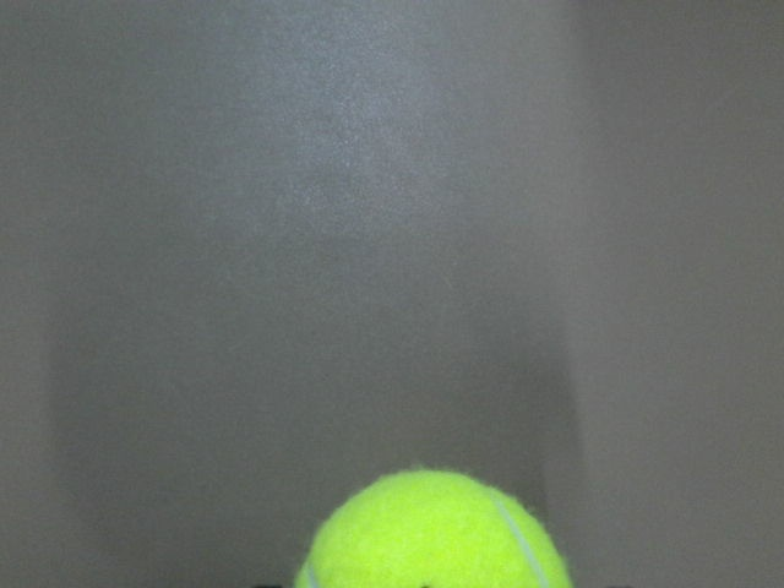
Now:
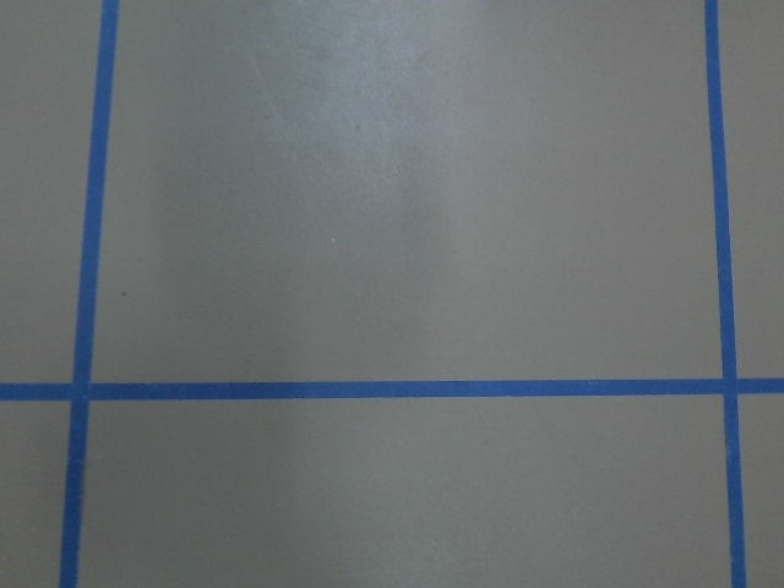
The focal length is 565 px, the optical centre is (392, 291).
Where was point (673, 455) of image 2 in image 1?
out of view
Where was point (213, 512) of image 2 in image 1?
out of view
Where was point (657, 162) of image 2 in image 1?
out of view
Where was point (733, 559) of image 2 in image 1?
out of view
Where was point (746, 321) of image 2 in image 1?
out of view
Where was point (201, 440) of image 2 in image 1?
out of view
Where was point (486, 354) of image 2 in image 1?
out of view
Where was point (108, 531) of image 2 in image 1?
out of view
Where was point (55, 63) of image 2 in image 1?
out of view
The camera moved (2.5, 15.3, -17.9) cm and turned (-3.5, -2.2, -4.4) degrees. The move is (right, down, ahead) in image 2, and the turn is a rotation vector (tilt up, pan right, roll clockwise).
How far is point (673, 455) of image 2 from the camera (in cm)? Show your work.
Same point in image 1: out of view, so can't triangulate
Depth ≈ 36.0 cm
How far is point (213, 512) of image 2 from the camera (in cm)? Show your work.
Same point in image 1: out of view, so can't triangulate
Depth ≈ 32.9 cm
